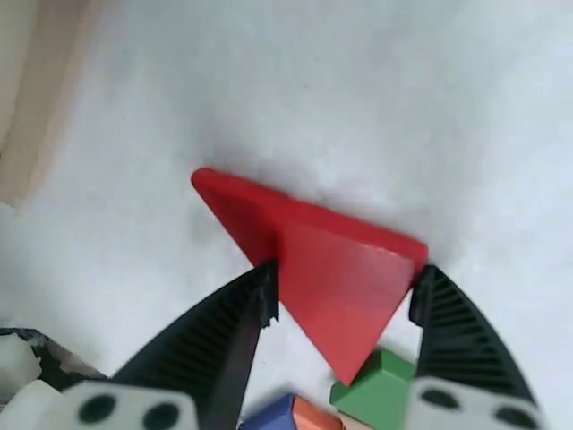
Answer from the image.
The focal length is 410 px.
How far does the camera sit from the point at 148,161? 0.133 metres.
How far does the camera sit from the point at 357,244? 0.116 metres.
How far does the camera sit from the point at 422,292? 0.113 metres.
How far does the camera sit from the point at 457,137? 0.107 metres.
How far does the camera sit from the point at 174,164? 0.131 metres.
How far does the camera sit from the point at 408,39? 0.097 metres.
